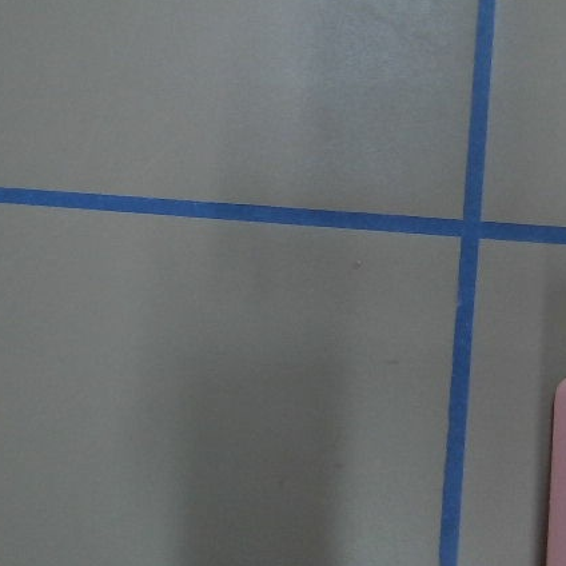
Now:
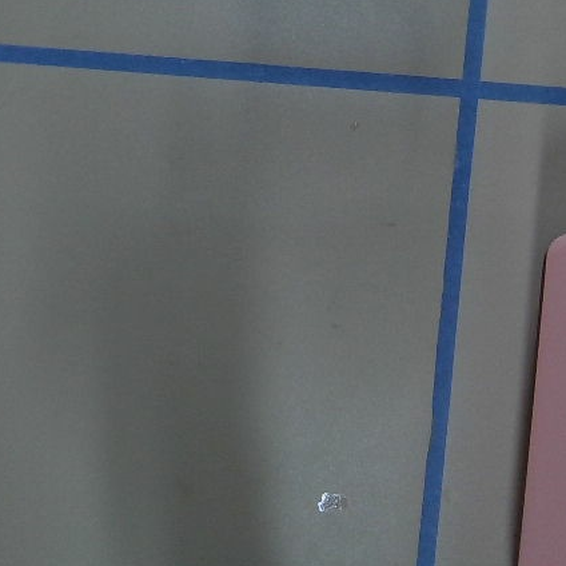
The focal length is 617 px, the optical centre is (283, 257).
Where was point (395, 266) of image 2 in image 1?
[399, 404]
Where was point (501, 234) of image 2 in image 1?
[506, 373]
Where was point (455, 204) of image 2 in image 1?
[459, 343]
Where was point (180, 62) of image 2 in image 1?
[193, 204]
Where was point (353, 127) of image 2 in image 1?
[355, 265]
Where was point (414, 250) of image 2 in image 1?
[418, 388]
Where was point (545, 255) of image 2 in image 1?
[553, 397]
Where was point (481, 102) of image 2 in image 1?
[481, 241]
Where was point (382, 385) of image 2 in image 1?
[387, 529]
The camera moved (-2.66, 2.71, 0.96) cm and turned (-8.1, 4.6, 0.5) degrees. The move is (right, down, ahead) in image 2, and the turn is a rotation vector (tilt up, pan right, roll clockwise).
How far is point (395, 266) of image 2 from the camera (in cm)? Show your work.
In image 1: (399, 404)
Lens distortion: small
Without the rotation = (399, 404) rotated by (8.1, -4.6, -0.5) degrees = (347, 312)
Shift in x = 347 - 395 = -48 px
Pixels from centre = 347 - 283 = 64 px
Depth = (focal length * move right - pixels from centre * move ahead) / shift = (617 * (-2.66) - 64 * 0.96) / (-48) = (-1641.22 - 61.44) / (-48) = -1702.66 / (-48) = 35.5 cm
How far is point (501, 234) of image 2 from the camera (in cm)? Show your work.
In image 1: (506, 373)
Lens distortion: small
Without the rotation = (506, 373) rotated by (8.1, -4.6, -0.5) degrees = (449, 281)
Shift in x = 449 - 501 = -52 px
Pixels from centre = 449 - 283 = 166 px
Depth = (focal length * move right - pixels from centre * move ahead) / shift = (617 * (-2.66) - 166 * 0.96) / (-52) = (-1641.22 - 159.36) / (-52) = -1800.58 / (-52) = 34.6 cm
